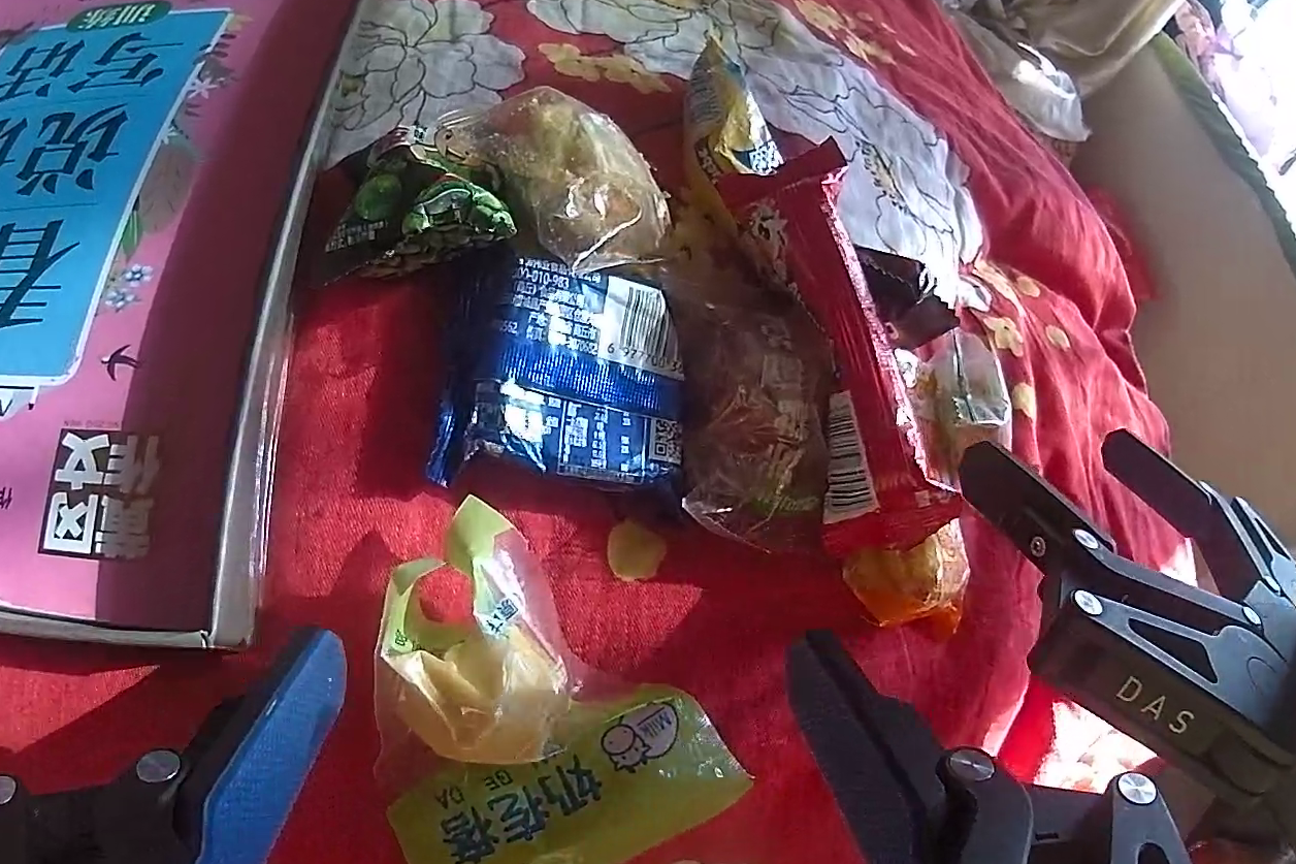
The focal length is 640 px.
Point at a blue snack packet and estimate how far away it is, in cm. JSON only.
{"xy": [564, 371], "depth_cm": 14.6}
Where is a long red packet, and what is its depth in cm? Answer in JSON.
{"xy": [885, 491], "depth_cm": 14.2}
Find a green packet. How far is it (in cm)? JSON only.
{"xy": [495, 840], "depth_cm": 11.8}
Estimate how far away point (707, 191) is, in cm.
19.1
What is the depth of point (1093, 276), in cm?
27.8
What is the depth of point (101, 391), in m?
0.126
